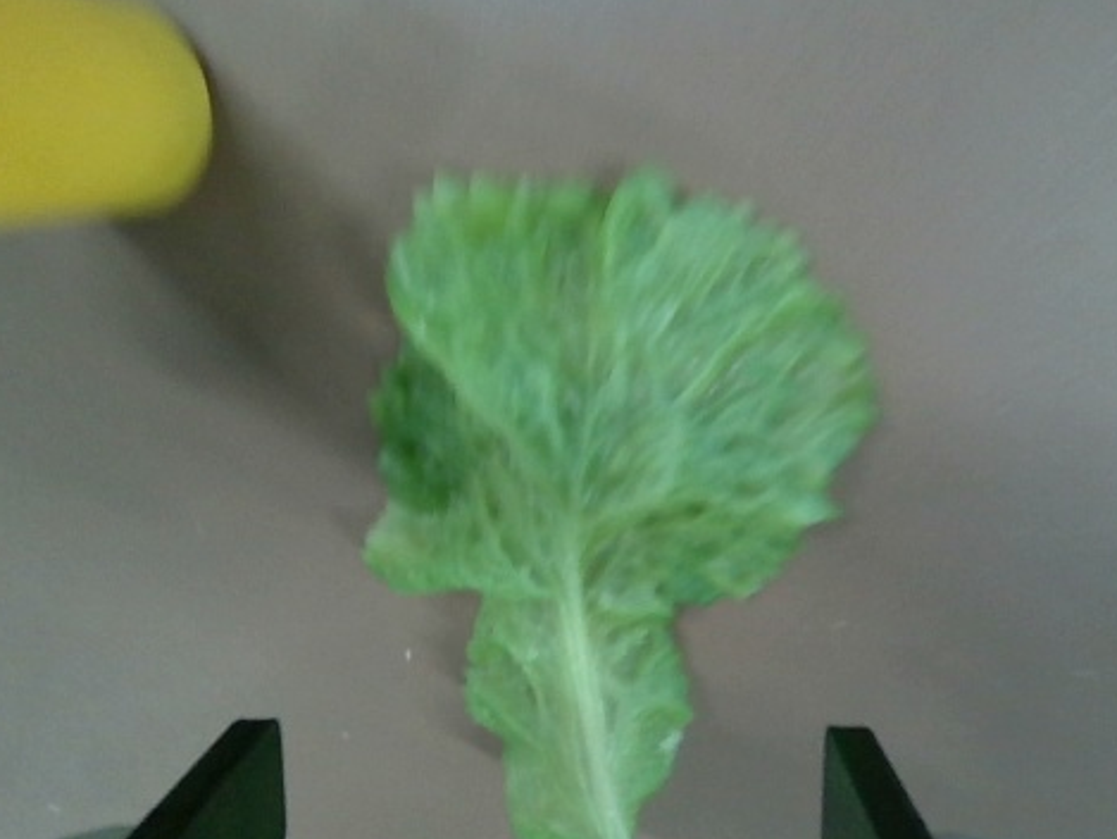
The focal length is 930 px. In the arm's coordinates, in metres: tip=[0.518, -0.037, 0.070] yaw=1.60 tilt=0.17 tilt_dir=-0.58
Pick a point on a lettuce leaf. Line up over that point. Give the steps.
Lettuce leaf: pixel (625, 396)
Where the gripper would land: (595, 613)
Gap right in the picture ≈ 0.007 m
Gap up in the picture ≈ 0.051 m
Picture right, in the arm's axes = (cos(yaw), sin(yaw)) = (cos(1.60), sin(1.60)) = (-0.029, 1.000)
Picture up, in the arm's axes = (-sin(yaw), cos(yaw)) = (-1.000, -0.029)
Move = gap right · picture right + gap up · picture up = 0.007 · (-0.029, 1.000) + 0.051 · (-1.000, -0.029) = (-0.051, 0.006) m
New position = tip + move = (0.518, -0.037) + (-0.051, 0.006) = (0.467, -0.031) m
Length of the move = √((-0.051)² + 0.006²) = 0.051 m
Lined up to begin with (within 0.02 m)? 0.051 ≥ 0.02, so no
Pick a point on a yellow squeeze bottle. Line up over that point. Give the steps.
Yellow squeeze bottle: pixel (27, 96)
Where the gripper would land: (595, 613)
Gap right in the picture ≈ -0.091 m
Gap up in the picture ≈ 0.114 m
Picture right, in the arm's axes = (cos(yaw), sin(yaw)) = (cos(1.60), sin(1.60)) = (-0.029, 1.000)
Picture up, in the arm's axes = (-sin(yaw), cos(yaw)) = (-1.000, -0.029)
Move = gap right · picture right + gap up · picture up = -0.091 · (-0.029, 1.000) + 0.114 · (-1.000, -0.029) = (-0.111, -0.094) m
New position = tip + move = (0.518, -0.037) + (-0.111, -0.094) = (0.407, -0.131) m
Length of the move = √((-0.111)² + (-0.094)²) = 0.145 m
Lined up to begin with (within 0.02 m)? 0.145 ≥ 0.02, so no
